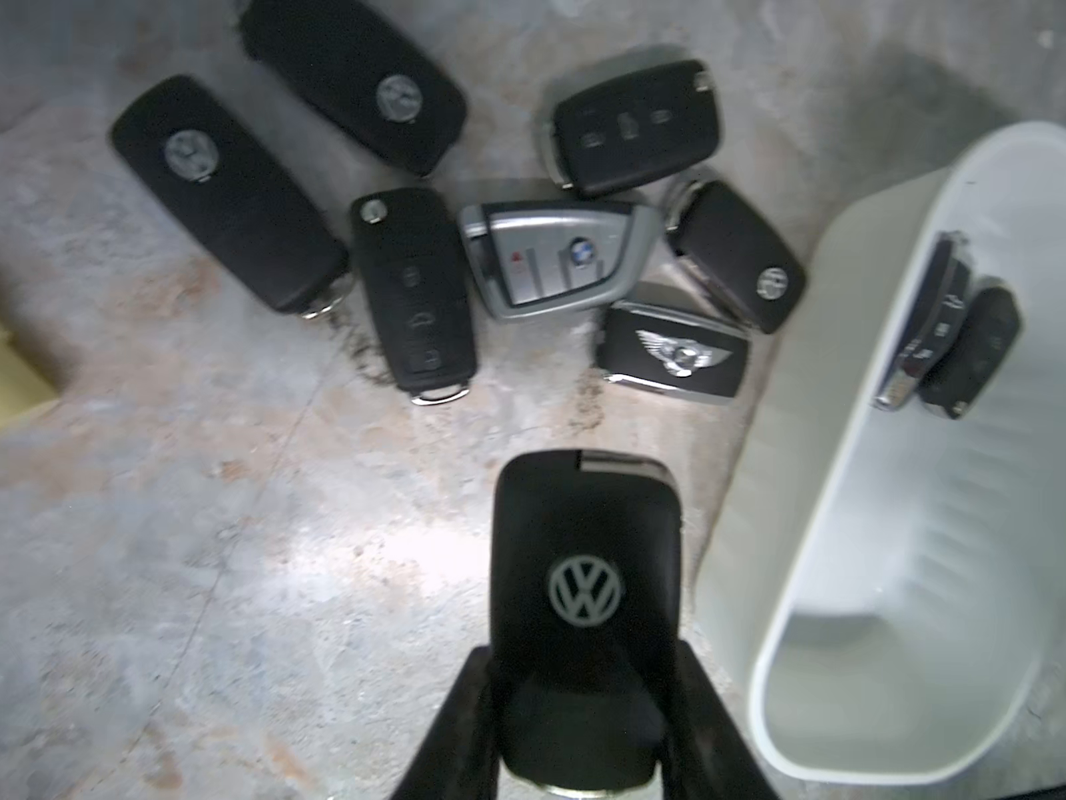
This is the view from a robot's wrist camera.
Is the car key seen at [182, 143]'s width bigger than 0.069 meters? No
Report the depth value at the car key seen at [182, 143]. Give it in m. 0.131 meters
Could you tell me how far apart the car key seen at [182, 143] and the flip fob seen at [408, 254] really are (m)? 0.067 meters
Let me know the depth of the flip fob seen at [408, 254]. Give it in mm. 152 millimeters
